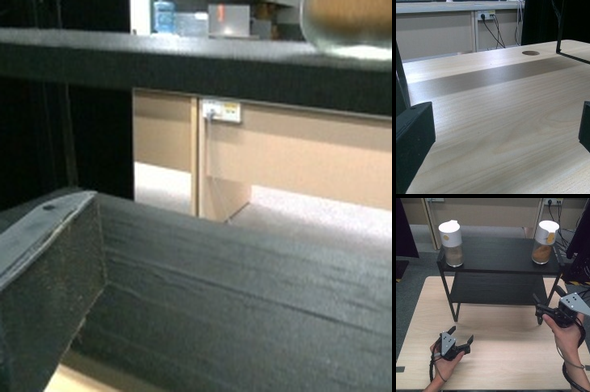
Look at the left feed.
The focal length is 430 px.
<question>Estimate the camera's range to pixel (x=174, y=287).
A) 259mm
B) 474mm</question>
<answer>A) 259mm</answer>
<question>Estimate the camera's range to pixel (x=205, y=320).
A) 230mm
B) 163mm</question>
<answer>A) 230mm</answer>
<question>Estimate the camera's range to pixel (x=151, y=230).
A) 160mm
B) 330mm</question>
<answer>B) 330mm</answer>
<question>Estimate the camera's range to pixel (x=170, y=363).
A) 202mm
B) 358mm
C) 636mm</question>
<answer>A) 202mm</answer>
